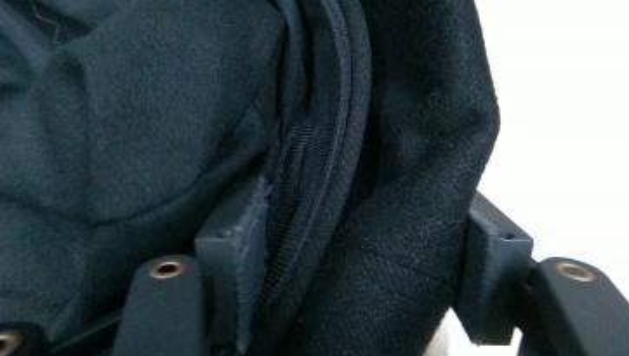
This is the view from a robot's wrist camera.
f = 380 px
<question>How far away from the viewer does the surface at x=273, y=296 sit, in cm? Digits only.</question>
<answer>7.7</answer>
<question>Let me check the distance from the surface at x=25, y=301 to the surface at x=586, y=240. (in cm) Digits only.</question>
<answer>14.0</answer>
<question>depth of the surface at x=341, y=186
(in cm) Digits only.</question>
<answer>7.8</answer>
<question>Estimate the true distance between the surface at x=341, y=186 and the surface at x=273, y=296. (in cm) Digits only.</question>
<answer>2.6</answer>
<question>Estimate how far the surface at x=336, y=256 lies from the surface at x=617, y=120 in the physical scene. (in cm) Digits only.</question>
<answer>10.8</answer>
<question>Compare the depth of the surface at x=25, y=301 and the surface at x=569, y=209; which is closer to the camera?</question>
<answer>surface at x=25, y=301</answer>
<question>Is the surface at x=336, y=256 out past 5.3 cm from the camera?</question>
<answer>yes</answer>
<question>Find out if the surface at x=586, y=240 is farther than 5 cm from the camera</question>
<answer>yes</answer>
